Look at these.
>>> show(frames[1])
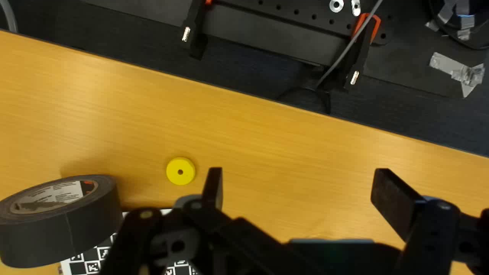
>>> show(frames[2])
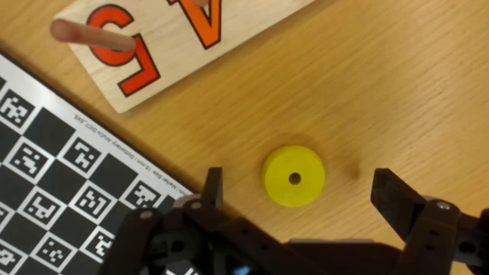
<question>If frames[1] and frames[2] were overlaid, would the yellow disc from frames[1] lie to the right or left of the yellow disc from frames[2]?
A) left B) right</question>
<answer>A</answer>
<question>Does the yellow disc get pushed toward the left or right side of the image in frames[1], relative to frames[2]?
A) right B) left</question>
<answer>B</answer>
